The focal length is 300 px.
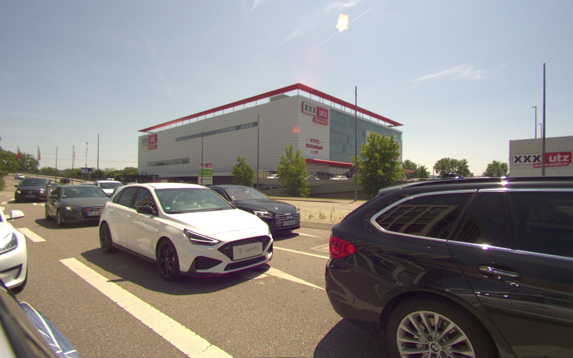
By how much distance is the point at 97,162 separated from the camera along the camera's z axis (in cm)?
6117

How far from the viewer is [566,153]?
2729cm

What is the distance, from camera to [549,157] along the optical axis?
92.3ft

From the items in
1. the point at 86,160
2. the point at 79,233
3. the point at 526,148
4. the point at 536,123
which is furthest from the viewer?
the point at 86,160

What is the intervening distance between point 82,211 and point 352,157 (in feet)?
100

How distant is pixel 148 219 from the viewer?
16.0 ft

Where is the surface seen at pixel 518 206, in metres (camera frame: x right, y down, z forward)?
(1.48, 0.17, 1.87)

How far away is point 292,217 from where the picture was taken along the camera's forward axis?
7.82m

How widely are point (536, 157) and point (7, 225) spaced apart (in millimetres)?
37851

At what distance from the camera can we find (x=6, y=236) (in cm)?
391

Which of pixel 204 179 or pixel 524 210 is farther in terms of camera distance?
pixel 204 179

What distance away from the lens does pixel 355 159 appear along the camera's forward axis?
100 ft

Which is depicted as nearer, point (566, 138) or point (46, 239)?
point (46, 239)

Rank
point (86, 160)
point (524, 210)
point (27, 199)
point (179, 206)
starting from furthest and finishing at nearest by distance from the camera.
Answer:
point (86, 160)
point (27, 199)
point (179, 206)
point (524, 210)

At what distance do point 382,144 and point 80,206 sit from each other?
30.8 metres

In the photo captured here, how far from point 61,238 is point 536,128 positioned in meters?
63.7

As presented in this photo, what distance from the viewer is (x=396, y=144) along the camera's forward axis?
3286 centimetres

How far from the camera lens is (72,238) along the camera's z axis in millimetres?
7853

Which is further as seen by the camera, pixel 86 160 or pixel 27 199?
pixel 86 160

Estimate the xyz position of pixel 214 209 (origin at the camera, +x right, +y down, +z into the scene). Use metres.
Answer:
(-1.21, 0.55, 5.29)

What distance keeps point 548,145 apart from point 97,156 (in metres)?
71.2

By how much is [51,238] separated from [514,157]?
3719cm

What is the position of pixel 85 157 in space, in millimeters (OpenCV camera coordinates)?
(-48340, -4973, 73328)
